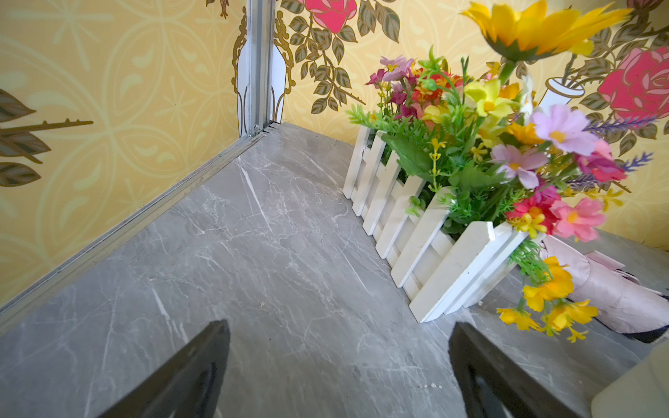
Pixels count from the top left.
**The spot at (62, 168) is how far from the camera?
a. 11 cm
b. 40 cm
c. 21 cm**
c

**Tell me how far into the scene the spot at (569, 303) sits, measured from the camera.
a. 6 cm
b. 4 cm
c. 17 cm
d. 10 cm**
c

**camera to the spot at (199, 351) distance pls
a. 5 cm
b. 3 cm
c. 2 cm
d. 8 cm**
d

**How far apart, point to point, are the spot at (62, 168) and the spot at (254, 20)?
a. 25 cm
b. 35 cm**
b

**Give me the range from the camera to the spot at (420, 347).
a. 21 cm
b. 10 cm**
a

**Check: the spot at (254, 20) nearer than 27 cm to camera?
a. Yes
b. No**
b

